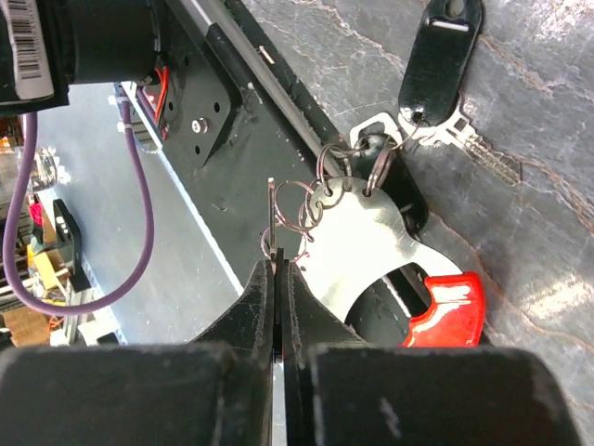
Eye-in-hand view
Determine the additional camera distance of the point at (175, 81) over the point at (360, 324). I need it in mm. Answer in a sentence.
Answer: The additional distance from the camera to the point at (175, 81), beyond the point at (360, 324), is 46 millimeters.
Determine the additional camera distance of the point at (67, 156) over the point at (389, 27). I need it in mm. Answer in a sentence.
Answer: The additional distance from the camera to the point at (67, 156), beyond the point at (389, 27), is 357 millimeters.
Determine the additional camera distance of the point at (110, 54) over the point at (514, 375). I need it in mm. Answer in a sentence.
Answer: The additional distance from the camera to the point at (110, 54), beyond the point at (514, 375), is 205 millimeters.
Estimate the camera's range to the point at (122, 249). I need it in mm. Answer in a sentence.
Answer: The range from the camera to the point at (122, 249) is 460 millimeters.
